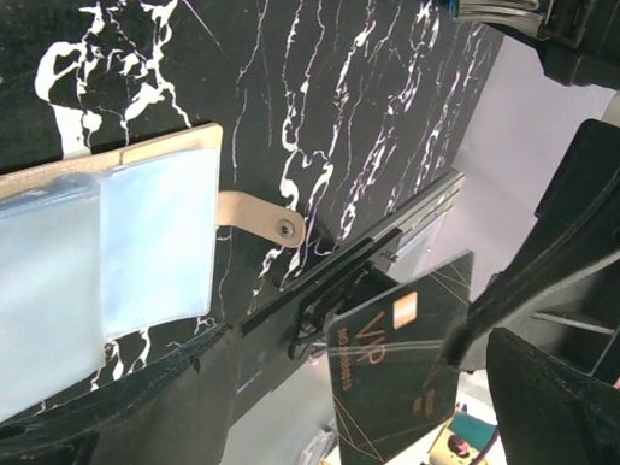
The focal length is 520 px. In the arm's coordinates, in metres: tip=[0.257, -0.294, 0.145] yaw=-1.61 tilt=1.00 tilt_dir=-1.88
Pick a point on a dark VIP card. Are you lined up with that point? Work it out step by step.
Dark VIP card: at (397, 380)
Where the gripper would land if it went straight down: (360, 332)
Offset right in the image ~ 0.001 m
Offset up in the image ~ -0.025 m
Image right, in the arm's axes = (cos(yaw), sin(yaw)) = (cos(-1.61), sin(-1.61)) = (-0.039, -0.999)
Image up, in the arm's axes = (-sin(yaw), cos(yaw)) = (0.999, -0.039)
Move = offset right * image right + offset up * image up = 0.001 * (-0.039, -0.999) + (-0.025) * (0.999, -0.039) = (-0.025, 0.000) m
Goal = tip + move = (0.257, -0.294) + (-0.025, 0.000) = (0.232, -0.294) m
Distance to move = sqrt((-0.025)**2 + 0.000**2) = 0.025 m
Lined up (within 0.02 m)? 0.025 >= 0.02, so no
